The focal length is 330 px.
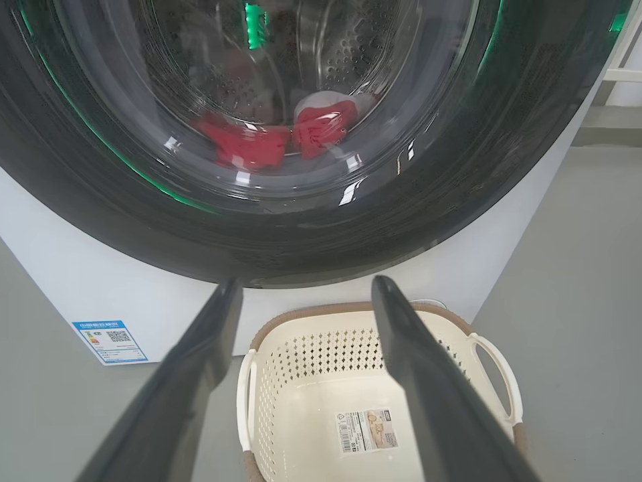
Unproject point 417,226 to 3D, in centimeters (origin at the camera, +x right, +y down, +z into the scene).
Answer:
(9.7, -1.3, 33.3)

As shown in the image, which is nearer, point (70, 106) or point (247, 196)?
point (70, 106)

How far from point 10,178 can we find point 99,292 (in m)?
0.166

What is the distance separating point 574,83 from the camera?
260mm

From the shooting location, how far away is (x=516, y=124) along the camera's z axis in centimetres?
28.2

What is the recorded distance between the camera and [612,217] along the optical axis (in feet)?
3.066

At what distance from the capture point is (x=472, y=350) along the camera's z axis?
42.8 cm

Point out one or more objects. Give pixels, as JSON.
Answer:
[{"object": "glass", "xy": [386, 134]}]

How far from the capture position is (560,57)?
0.250 m

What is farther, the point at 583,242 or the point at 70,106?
the point at 583,242

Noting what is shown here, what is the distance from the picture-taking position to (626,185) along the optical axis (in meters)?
1.078

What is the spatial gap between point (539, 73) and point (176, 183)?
320 millimetres

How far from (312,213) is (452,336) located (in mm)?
278

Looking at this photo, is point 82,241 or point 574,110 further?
point 82,241

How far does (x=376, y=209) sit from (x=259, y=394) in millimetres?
272

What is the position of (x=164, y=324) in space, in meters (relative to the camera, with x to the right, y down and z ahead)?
(-0.225, 0.121, 0.450)

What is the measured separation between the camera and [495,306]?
665 mm

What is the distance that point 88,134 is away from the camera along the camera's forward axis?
0.263 m
